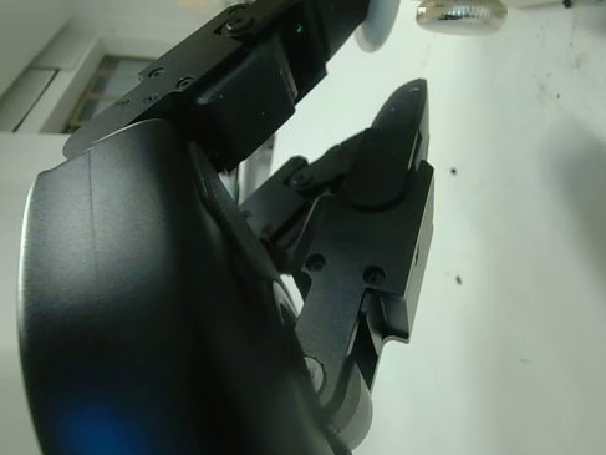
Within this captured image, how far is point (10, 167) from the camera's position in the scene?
2494mm

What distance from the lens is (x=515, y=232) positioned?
0.151m

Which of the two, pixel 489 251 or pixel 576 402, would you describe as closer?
pixel 576 402

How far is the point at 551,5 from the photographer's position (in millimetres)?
125

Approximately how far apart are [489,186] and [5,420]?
7.474ft

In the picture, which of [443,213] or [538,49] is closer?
[538,49]

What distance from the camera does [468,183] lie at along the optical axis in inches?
6.72

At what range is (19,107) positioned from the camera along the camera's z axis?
2.812 meters

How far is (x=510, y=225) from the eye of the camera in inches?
6.03

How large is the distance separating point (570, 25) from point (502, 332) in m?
0.122

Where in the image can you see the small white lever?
(376, 8)

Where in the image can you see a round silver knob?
[466, 14]

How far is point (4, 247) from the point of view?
2202 mm

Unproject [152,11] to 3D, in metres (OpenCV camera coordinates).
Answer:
(-1.311, -1.875, 3.171)

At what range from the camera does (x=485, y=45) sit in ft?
0.504

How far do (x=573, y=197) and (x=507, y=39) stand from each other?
67 millimetres

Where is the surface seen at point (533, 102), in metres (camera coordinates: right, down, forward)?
(0.086, -0.047, 0.137)

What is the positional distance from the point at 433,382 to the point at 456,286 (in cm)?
6.5

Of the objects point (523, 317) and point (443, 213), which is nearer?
point (523, 317)
